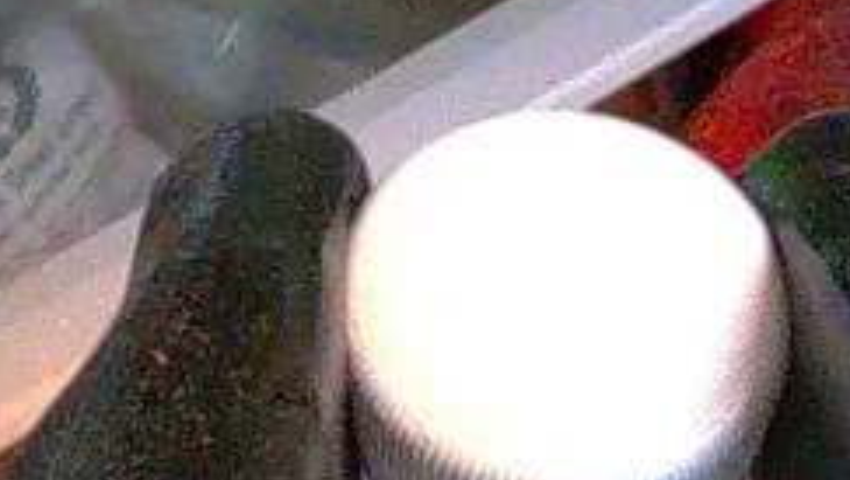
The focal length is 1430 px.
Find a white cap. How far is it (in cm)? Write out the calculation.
Pixel: (568, 331)
Edge pixels: (351, 346), (785, 346)
Size in the image = 785 − 351 = 434 px
Physical size ≈ 2.5 cm
Distance = focal length × physical size / size in the image = 1430 × 2.5 / 434 = 8.2 cm
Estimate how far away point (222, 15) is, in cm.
43.1
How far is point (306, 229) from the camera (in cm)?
8.4
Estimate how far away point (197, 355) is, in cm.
7.1
